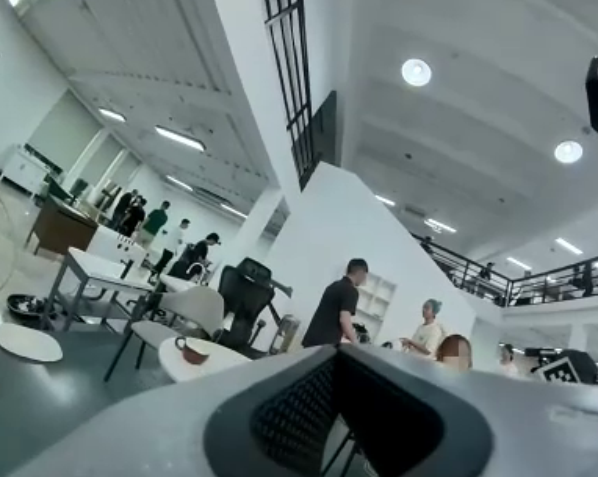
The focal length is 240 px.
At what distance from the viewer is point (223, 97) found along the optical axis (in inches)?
92.95

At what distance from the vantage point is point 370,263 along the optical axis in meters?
3.893

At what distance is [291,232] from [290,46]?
288.4cm

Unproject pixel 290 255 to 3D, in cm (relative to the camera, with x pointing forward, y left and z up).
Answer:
(410.2, 15.2, -30.0)

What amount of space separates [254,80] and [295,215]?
2.678 m

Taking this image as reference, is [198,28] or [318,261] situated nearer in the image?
[198,28]

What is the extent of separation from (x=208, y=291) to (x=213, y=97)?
7.012 feet

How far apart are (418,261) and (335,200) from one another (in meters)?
1.899

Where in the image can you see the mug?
(194,347)

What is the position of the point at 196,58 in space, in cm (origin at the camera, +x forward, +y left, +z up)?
(201.6, 111.1, 183.2)

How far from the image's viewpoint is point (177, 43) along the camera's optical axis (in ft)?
6.194

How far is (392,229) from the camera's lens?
13.376 ft

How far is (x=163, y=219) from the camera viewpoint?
17.707 feet

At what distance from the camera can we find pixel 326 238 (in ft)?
13.557

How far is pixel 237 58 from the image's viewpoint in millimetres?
1571

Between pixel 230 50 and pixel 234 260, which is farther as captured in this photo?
pixel 234 260

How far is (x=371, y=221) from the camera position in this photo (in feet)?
13.648
